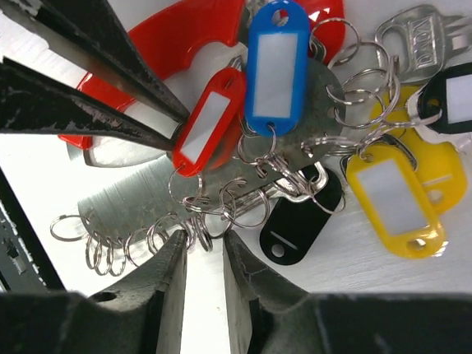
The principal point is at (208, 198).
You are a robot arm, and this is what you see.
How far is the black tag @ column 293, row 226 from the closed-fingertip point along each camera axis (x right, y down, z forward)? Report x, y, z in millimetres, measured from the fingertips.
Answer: (38, -5, -12)
